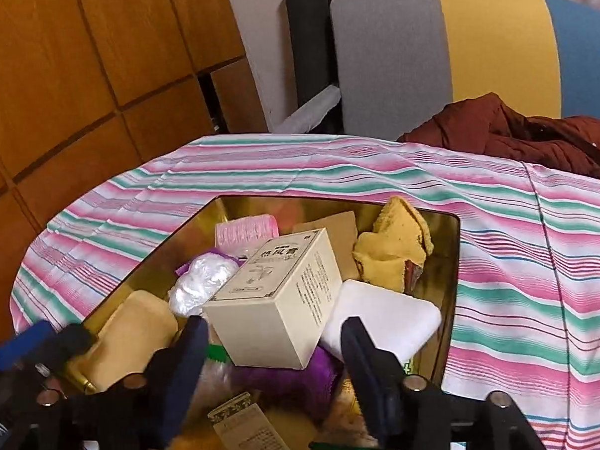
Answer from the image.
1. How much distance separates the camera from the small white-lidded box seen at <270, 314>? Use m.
about 0.155 meters
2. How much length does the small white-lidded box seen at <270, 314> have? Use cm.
about 9.8 centimeters
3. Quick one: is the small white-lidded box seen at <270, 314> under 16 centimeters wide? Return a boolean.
true
